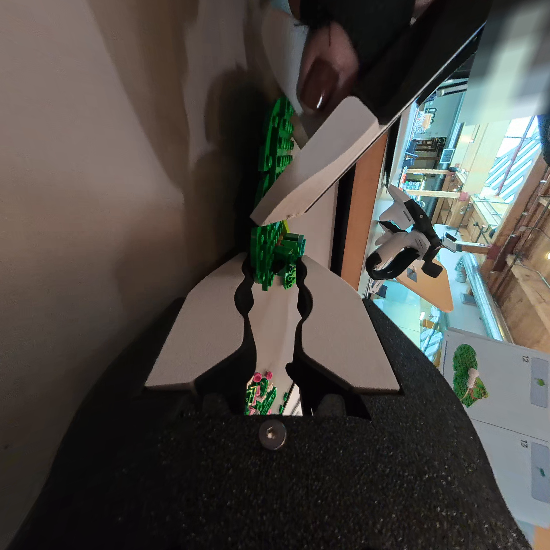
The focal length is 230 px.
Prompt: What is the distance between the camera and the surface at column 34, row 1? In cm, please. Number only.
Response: 5.0

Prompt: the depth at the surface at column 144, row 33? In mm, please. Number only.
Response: 69

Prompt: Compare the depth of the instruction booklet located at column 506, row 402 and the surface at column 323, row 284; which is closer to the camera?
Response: surface at column 323, row 284

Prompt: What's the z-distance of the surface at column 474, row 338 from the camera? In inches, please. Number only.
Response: 11.5

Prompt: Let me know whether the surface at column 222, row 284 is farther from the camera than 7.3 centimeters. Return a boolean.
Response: True

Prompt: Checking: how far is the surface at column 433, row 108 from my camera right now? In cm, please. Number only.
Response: 462.5

